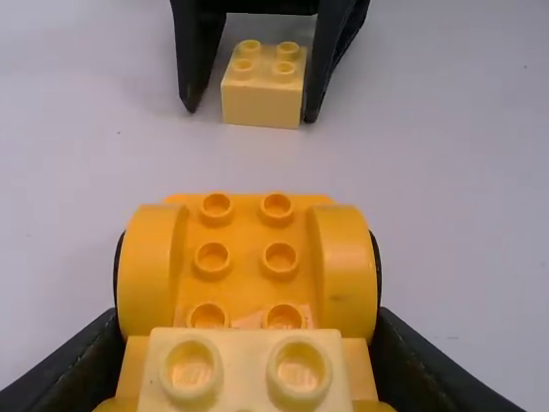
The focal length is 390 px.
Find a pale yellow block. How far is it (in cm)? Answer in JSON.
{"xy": [262, 83], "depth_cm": 14.9}
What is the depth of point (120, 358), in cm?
6.8
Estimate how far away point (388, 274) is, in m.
0.115
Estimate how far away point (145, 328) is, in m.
0.080
